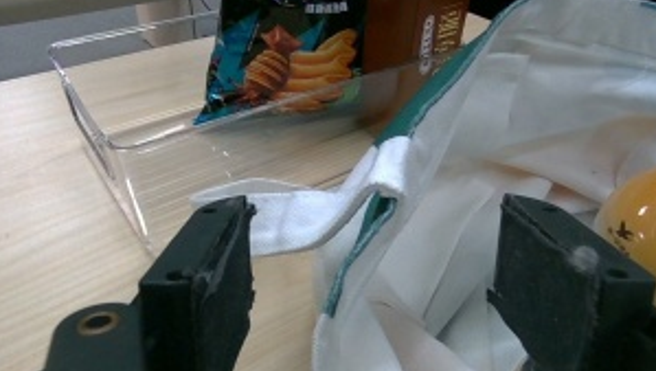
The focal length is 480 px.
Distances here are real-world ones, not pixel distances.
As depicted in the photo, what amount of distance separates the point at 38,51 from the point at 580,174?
85.23 inches

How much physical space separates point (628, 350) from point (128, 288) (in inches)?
9.79

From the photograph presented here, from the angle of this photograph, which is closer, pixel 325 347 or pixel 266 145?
pixel 325 347

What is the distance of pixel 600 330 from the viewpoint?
0.068 meters

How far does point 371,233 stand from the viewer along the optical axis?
12.6 centimetres

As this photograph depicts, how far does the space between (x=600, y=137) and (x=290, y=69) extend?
0.212 meters

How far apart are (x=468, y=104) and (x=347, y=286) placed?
0.175 meters

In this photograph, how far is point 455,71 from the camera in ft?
0.587

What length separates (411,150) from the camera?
0.156 metres

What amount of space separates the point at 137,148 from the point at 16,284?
10.2 centimetres

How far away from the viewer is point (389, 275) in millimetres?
262

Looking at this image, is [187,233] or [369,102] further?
[369,102]

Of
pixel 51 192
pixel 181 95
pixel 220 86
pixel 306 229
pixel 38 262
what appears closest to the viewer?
pixel 306 229

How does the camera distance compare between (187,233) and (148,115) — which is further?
(148,115)

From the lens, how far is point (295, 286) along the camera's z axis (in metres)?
0.269

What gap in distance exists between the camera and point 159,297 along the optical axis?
2.74 inches

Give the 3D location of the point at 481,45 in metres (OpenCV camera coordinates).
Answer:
(0.059, -0.054, 0.183)

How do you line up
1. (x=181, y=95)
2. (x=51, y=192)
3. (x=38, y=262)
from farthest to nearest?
(x=181, y=95)
(x=51, y=192)
(x=38, y=262)

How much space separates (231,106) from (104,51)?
107 mm

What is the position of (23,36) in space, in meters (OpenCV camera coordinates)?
(-1.260, -0.617, 1.996)

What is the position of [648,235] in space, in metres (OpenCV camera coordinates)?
(0.087, 0.014, 0.127)

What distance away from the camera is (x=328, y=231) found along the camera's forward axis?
147mm

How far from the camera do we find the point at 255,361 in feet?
0.759
